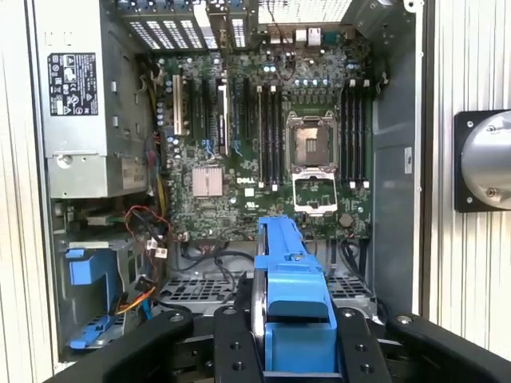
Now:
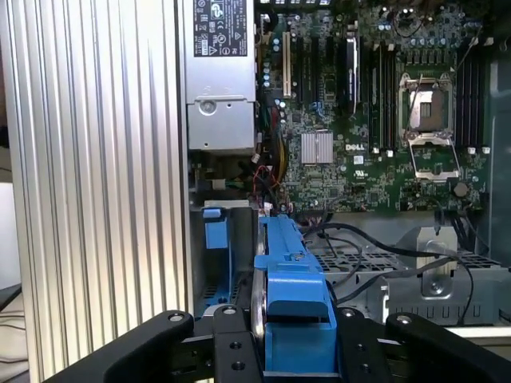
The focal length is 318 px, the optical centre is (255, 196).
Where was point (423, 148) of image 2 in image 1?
[310, 181]
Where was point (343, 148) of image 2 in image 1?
[235, 181]
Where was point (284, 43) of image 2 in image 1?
[174, 85]
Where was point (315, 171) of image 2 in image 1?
[209, 202]
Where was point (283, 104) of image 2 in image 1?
[176, 141]
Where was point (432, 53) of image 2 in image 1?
[317, 92]
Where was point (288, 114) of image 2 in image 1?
[183, 150]
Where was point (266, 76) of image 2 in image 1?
[159, 116]
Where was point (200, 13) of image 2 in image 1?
[55, 77]
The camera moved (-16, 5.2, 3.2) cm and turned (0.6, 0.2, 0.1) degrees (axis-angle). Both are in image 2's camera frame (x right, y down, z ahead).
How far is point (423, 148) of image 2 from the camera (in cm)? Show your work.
Match in image 1: (310, 181)
Lens distortion: small
Without the rotation = (310, 181) rotated by (-0.6, -0.2, -0.1) degrees = (309, 184)
Shift in x = 309 - 423 = -114 px
Pixels from centre = 309 - 255 = 54 px
Depth = (focal length * move right - pixels from centre * move ahead) / shift = (318 * (-16) - 54 * 3.2) / (-114) = (-5088 - 172.8) / (-114) = -5260.8 / (-114) = 46.1 cm
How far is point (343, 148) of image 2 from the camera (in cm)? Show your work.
Match in image 1: (235, 181)
Lens distortion: small
Without the rotation = (235, 181) rotated by (-0.6, -0.2, -0.1) degrees = (234, 184)
Shift in x = 234 - 343 = -109 px
Pixels from centre = 234 - 255 = -21 px
Depth = (focal length * move right - pixels from centre * move ahead) / shift = (318 * (-16) - (-21) * 3.2) / (-109) = (-5088 - (-67.2)) / (-109) = -5020.8 / (-109) = 46.1 cm
